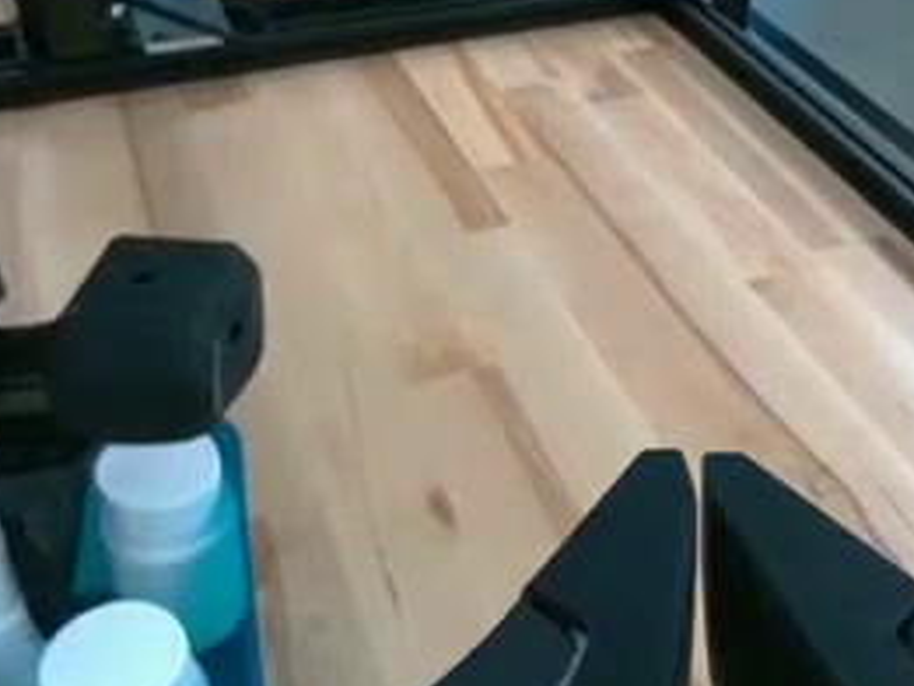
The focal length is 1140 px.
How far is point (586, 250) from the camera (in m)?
0.561
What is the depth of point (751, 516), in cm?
8.9
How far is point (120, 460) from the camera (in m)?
0.338
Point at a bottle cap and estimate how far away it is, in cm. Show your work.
Position in the image: (120, 677)
Opposite edges: (39, 675), (200, 670)
Size in the image = √((200 - 39)² + (675 - 670)²) = 161 px
True size ≈ 3.8 cm
Distance from the camera = focal length · true size / size in the image = 1140 · 3.8 / 161 = 26.9 cm
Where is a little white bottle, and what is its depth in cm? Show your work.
Position in the image: (169, 523)
Opposite edges: (108, 556), (240, 534)
Size in the image = √((240 - 108)² + (556 - 534)²) = 134 px
True size ≈ 3.8 cm
Distance from the camera = focal length · true size / size in the image = 1140 · 3.8 / 134 = 32.3 cm
